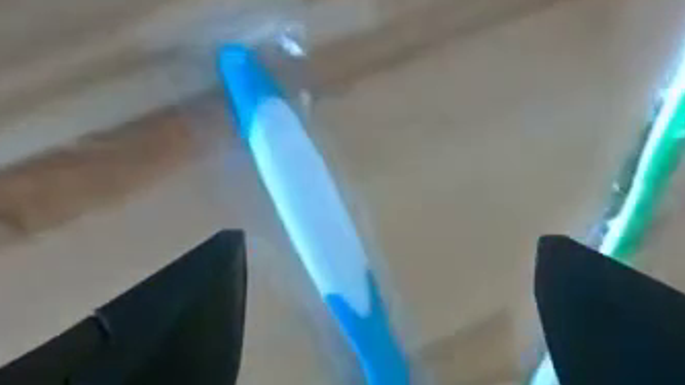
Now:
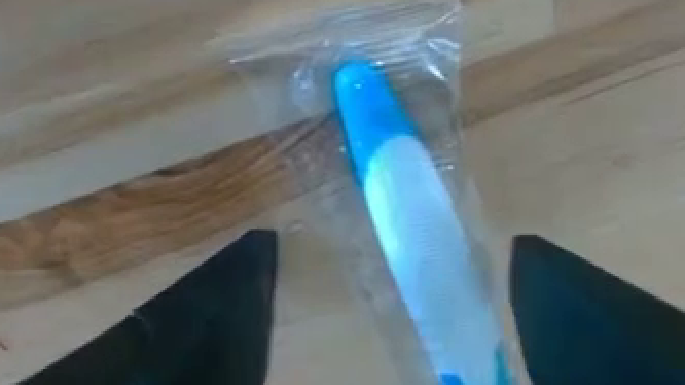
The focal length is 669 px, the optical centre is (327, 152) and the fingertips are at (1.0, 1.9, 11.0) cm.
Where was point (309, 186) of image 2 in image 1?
[207, 141]
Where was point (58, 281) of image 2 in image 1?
[12, 231]
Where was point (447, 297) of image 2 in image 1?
[322, 229]
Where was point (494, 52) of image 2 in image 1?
[333, 39]
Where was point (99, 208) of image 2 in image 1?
[45, 168]
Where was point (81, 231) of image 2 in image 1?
[30, 188]
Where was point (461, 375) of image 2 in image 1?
[343, 295]
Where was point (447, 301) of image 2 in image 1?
[323, 232]
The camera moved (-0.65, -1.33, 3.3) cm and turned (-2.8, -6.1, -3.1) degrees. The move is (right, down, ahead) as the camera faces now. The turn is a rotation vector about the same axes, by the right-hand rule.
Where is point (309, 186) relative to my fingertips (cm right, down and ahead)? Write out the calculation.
Match in image 1: (207, 141)
Lens distortion: small
With the camera's turn undone = (207, 141) rotated by (2.8, 6.1, 3.1) degrees = (281, 104)
Parallax in y = 104 - 186 = -82 px
Pixels from centre = 104 - 152 = -48 px
Depth = (focal length * move down - pixels from centre * move ahead) / parallax = (669 * (-1.33) - (-48) * 3.3) / (-82) = (-889.77 - (-158.4)) / (-82) = -731.37 / (-82) = 8.9 cm
Right of the camera = (x - centre x) * depth / focal length = (309 - 327) * 8.9 / 669 = -0.2 cm
Down from the camera = (y - centre y) * depth / focal length = (186 - 152) * 8.9 / 669 = 0.5 cm
From the fingertips = (right, down, depth) - fingertips = (-0.2, 0.5, 8.9) - (1.0, 1.9, 11.0) = (-1.2, -1.4, -2.1) cm
Is that point where the fingertips would close? no
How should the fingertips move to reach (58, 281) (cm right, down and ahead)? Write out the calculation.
Match in image 1: (12, 231)
Lens distortion: small
With the camera's turn undone = (12, 231) rotated by (2.8, 6.1, 3.1) degrees = (93, 181)
Parallax in y = 181 - 281 = -100 px
Pixels from centre = 181 - 152 = 29 px
Depth = (focal length * move down - pixels from centre * move ahead) / parallax = (669 * (-1.33) - 29 * 3.3) / (-100) = (-889.77 - 95.7) / (-100) = -985.47 / (-100) = 9.9 cm
Right of the camera = (x - centre x) * depth / focal length = (58 - 327) * 9.9 / 669 = -4.0 cm
Down from the camera = (y - centre y) * depth / focal length = (281 - 152) * 9.9 / 669 = 1.9 cm
From the fingertips = (right, down, depth) - fingertips = (-4.0, 1.9, 9.9) - (1.0, 1.9, 11.0) = (-5.0, 0.0, -1.1) cm
Is that point where the fingertips would close? maybe
